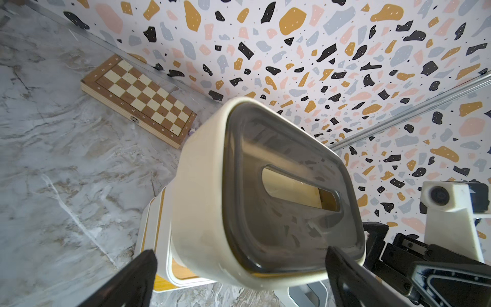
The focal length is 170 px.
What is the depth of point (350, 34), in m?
0.467
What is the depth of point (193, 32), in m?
0.463
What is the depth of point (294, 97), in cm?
65.8
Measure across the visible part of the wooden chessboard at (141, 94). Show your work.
True size ≈ 12.2 cm
Opposite edges: (127, 118), (151, 80)
Apparent size = √((151 - 127)² + (118 - 80)²) = 45 px
